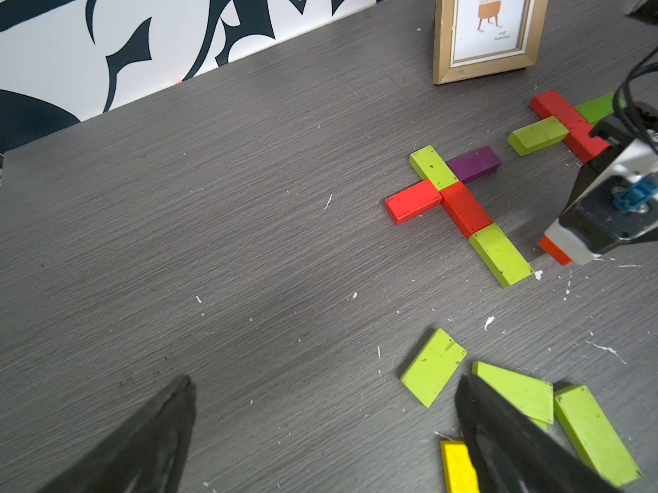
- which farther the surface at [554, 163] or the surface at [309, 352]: surface at [554, 163]
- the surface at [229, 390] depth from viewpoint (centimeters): 27.3
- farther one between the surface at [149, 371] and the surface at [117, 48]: surface at [117, 48]
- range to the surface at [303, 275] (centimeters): 31.3
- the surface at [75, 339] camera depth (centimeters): 30.7
